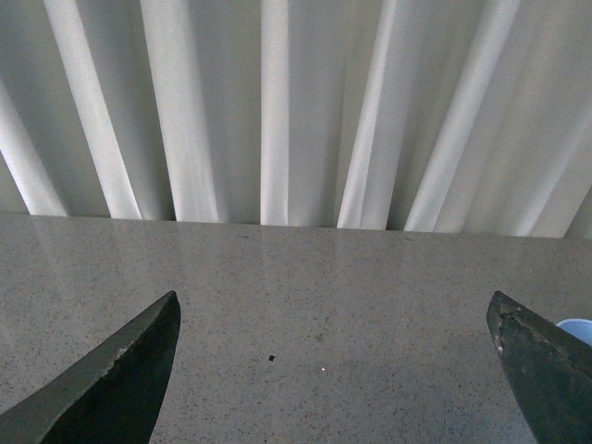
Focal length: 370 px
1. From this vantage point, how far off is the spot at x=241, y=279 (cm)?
The spot at x=241, y=279 lies at roughly 53.5 cm from the camera.
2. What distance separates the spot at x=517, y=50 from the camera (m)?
The distance from the camera to the spot at x=517, y=50 is 0.487 m.
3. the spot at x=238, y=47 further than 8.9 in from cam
Yes.
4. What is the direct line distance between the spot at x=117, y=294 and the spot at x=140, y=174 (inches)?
A string stretched from the spot at x=117, y=294 to the spot at x=140, y=174 would measure 8.4 in.
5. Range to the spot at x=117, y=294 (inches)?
The spot at x=117, y=294 is at a depth of 19.8 in.
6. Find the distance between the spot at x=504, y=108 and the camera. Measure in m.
The z-distance from the camera to the spot at x=504, y=108 is 0.534 m.
